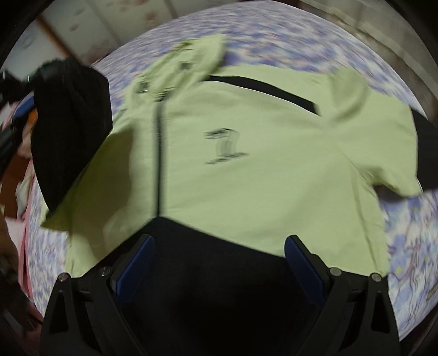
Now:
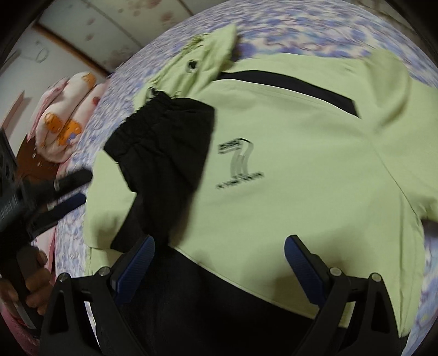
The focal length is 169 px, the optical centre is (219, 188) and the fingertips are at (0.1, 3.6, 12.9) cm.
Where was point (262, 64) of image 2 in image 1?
[245, 72]
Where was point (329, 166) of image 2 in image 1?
[295, 148]
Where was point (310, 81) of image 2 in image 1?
[283, 88]
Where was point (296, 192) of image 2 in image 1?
[269, 166]
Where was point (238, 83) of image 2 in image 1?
[225, 85]
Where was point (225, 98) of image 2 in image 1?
[214, 96]
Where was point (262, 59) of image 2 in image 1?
[245, 68]
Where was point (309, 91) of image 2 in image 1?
[281, 95]
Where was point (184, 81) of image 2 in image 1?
[175, 79]
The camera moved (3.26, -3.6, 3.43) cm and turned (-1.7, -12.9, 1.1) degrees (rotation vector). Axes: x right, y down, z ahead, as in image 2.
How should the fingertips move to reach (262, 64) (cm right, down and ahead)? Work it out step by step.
Match in image 1: (245, 72)
Lens distortion: too large to triangulate
Depth by eye ≈ 18.9 cm
Right of the camera ≈ 6.2 cm
Down from the camera ≈ -18.0 cm
From the fingertips = (right, down, depth) − fingertips = (6.2, -18.0, 18.9) − (0.1, 3.6, 12.9) = (6.1, -21.6, 6.0) cm
Would closing now pinch that exact spot? no
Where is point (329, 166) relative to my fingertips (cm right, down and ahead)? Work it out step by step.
Match in image 1: (295, 148)
Lens distortion: noticeable, but triangulation still works here
Without the rotation = (295, 148) rotated by (1.7, 12.9, -1.1) degrees = (347, 134)
Disparity in y = 134 − 166 = -32 px
Pixels from centre = 134 − 188 = -54 px
Depth = (focal length × move down − pixels from centre × move ahead) ÷ disparity = (169 × (-3.6) − (-54) × 3.43) ÷ (-32) = (-608.4 − (-185.22)) ÷ (-32) = -423.18 ÷ (-32) = 13.2 cm
Right of the camera ≈ 10.3 cm
Down from the camera ≈ -2.0 cm
From the fingertips = (right, down, depth) − fingertips = (10.3, -2.0, 13.2) − (0.1, 3.6, 12.9) = (10.2, -5.6, 0.3) cm
Would closing now pinch that exact spot? no
